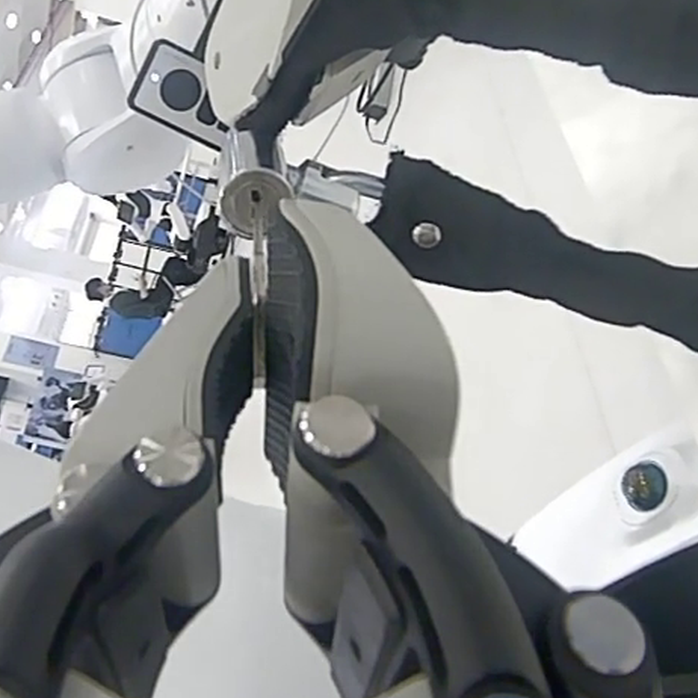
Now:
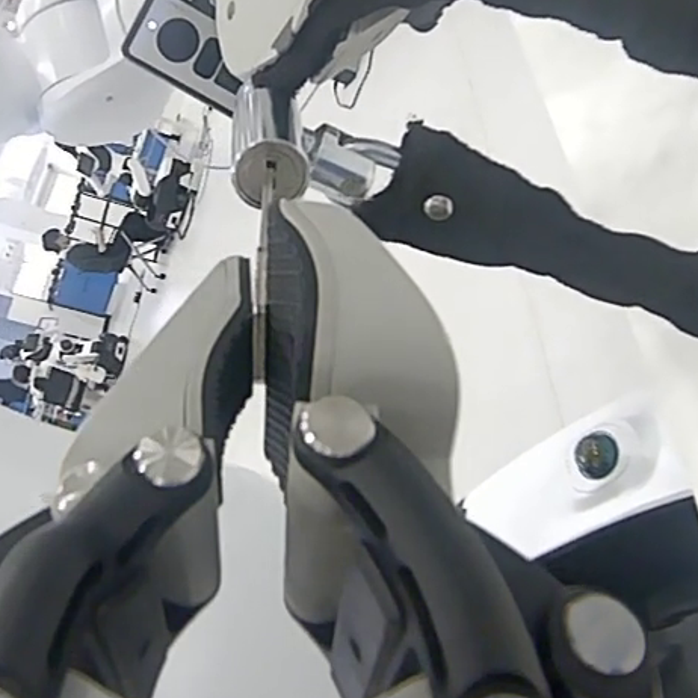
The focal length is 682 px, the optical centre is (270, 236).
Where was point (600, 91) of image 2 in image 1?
[614, 115]
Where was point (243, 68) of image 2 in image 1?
[229, 114]
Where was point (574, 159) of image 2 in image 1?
[593, 184]
